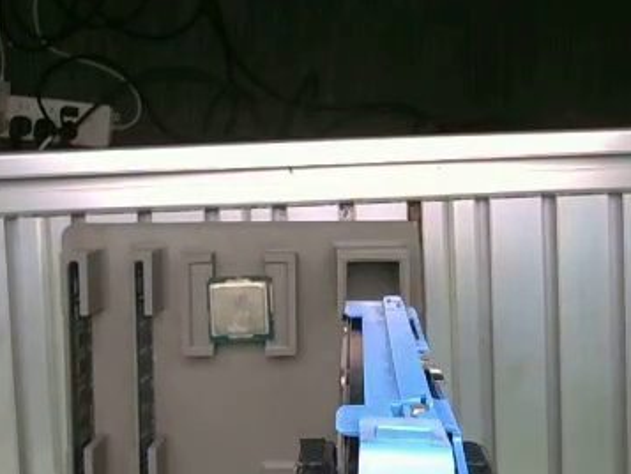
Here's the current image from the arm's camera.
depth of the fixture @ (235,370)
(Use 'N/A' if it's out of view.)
Around 41 centimeters
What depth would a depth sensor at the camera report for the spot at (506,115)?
Around 123 centimeters
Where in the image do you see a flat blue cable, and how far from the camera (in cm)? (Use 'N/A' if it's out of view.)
N/A
